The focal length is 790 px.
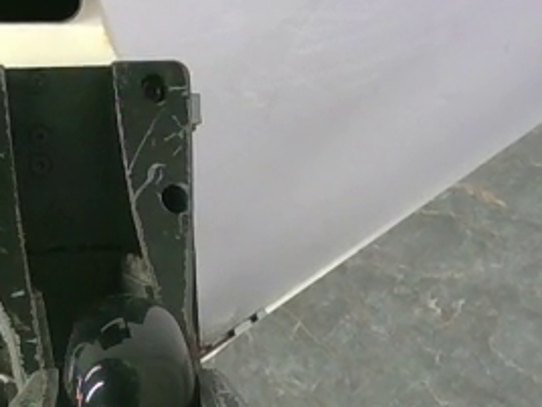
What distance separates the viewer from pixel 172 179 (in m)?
0.203

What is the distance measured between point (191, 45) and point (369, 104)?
19.2 cm

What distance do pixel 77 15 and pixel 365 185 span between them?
65.1cm

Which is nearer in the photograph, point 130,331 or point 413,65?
point 130,331

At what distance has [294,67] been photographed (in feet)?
2.596

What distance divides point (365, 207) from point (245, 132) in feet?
0.530

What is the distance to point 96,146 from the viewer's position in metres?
0.216

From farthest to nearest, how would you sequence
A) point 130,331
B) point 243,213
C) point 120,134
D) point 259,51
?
point 243,213 > point 259,51 > point 120,134 > point 130,331

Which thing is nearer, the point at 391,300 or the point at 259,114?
the point at 391,300

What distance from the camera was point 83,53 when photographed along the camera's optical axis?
229mm

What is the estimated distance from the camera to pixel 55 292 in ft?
0.685

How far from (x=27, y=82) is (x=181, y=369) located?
116mm

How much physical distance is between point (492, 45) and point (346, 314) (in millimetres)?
307

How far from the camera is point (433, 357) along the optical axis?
0.644 metres

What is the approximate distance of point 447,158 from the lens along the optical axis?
2.866ft

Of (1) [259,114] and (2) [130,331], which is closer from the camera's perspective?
(2) [130,331]

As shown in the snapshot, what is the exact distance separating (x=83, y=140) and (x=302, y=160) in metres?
0.624

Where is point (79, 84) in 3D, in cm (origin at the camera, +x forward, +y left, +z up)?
(21.6, 5.3, 3.3)

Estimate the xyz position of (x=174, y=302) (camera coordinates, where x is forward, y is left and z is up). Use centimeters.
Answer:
(17.9, 2.2, -2.3)

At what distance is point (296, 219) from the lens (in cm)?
86.1

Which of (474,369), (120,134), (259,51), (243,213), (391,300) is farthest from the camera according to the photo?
(243,213)

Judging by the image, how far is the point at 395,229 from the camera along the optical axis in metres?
0.792

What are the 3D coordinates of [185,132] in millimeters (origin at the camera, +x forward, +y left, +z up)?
(211, 23, 19)
